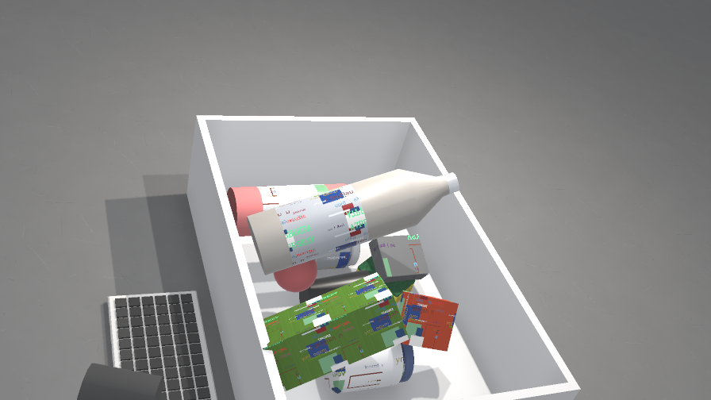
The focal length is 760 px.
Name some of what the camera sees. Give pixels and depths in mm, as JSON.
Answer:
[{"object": "box", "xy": [427, 320], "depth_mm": 1067}, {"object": "bottle", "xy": [345, 217], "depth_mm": 1057}]

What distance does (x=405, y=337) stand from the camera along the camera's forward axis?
3.085 feet

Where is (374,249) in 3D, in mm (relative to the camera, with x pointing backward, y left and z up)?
(-1249, -31, -82)

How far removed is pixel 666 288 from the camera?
4.795 feet

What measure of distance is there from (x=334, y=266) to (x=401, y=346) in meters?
0.22

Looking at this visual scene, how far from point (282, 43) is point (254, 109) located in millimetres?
312

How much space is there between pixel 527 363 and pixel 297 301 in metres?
0.37

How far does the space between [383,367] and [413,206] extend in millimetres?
230

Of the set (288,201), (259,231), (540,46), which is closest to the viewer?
(259,231)

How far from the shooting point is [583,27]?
2361 mm

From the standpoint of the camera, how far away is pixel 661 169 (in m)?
1.80

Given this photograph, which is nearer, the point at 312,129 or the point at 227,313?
the point at 227,313

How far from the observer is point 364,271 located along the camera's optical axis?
1.20 metres

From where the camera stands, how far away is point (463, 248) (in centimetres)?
122.2

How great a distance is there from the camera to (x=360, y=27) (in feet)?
6.56

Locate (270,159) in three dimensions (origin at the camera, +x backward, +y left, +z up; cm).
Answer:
(-133.6, 15.1, 7.1)

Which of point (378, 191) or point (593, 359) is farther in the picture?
point (593, 359)

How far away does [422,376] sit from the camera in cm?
115.2
